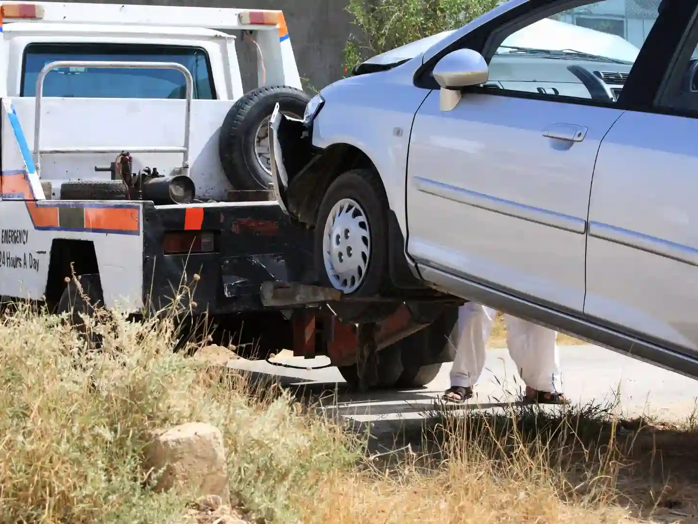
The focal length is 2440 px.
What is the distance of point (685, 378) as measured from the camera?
17.0m

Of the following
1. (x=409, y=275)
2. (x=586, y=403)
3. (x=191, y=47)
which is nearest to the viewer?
(x=409, y=275)

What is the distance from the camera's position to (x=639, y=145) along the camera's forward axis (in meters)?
9.07

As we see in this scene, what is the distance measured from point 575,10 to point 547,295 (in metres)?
1.42

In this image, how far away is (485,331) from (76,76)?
371 centimetres

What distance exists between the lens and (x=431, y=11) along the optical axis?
24190 millimetres

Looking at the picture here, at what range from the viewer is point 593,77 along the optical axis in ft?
34.4

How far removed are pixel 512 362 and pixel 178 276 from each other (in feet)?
20.0

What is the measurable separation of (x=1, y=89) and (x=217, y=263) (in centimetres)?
299

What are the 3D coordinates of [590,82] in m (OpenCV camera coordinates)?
(1.03, -0.76, 10.42)

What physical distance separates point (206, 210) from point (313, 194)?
129cm

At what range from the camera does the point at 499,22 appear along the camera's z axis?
36.8 ft

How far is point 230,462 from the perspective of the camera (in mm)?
8713

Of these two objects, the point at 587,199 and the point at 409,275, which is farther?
the point at 409,275

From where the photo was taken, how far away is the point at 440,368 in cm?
1744

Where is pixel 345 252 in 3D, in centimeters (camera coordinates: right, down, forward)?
(-2, -5, 1219)

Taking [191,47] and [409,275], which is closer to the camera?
[409,275]

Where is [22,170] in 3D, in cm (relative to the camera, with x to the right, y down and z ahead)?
(-205, -57, 1530)

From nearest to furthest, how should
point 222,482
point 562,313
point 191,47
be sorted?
1. point 222,482
2. point 562,313
3. point 191,47

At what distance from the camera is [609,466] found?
991 cm

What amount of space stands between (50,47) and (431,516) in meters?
9.02

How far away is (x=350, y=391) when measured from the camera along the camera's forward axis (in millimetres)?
16753

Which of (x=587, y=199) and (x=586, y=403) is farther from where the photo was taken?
(x=586, y=403)
